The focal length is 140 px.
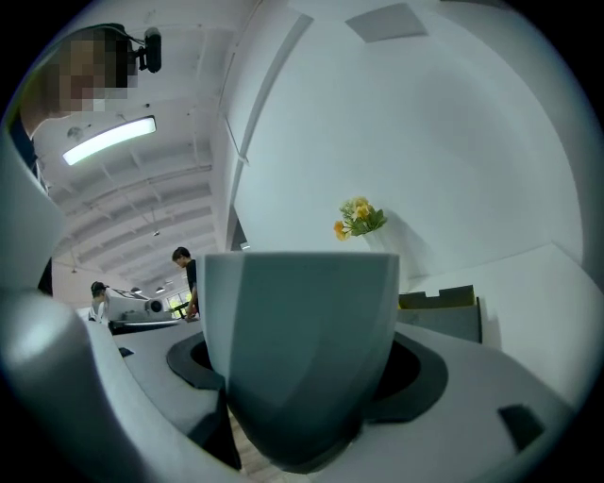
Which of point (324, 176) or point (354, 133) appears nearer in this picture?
point (354, 133)

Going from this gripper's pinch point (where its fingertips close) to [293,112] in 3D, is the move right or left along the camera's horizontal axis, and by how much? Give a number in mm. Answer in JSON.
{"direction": "left", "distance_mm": 36}

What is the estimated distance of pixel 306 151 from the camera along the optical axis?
2.160ft

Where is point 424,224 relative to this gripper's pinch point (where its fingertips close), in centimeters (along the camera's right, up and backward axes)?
(39.7, 11.1, -26.5)

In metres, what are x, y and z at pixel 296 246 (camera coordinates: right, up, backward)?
(-0.037, -0.026, -1.025)

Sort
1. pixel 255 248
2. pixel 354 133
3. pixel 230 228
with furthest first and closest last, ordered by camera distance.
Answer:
pixel 230 228, pixel 255 248, pixel 354 133

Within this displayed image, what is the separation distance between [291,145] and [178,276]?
7522 mm

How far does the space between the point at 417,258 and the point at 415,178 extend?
0.265 meters

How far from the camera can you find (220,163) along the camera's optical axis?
1.838 meters

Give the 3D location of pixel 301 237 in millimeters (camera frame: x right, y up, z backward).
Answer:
(-3, 39, -941)

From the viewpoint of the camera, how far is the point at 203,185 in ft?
10.271

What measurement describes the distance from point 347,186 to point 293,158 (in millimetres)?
391

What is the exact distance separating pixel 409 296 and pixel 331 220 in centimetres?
48.1

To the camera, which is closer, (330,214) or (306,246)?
(330,214)

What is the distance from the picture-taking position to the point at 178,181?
2.450 metres

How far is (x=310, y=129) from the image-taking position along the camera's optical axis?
58.3 cm

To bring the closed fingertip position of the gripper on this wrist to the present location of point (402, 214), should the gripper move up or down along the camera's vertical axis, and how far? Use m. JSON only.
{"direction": "up", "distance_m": 0.150}

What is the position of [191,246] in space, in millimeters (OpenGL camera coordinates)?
(-4466, -142, -4906)

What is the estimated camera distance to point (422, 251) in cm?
39.7

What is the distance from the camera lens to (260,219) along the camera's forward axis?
1399 mm

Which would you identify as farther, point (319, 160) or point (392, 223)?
point (319, 160)

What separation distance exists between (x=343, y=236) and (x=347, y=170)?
292 millimetres

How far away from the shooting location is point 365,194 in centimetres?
50.6

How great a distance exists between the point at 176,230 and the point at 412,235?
5.958 meters

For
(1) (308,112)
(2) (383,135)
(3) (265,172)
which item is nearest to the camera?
(2) (383,135)

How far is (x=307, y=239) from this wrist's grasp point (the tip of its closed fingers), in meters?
0.800

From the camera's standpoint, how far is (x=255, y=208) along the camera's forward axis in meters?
1.406
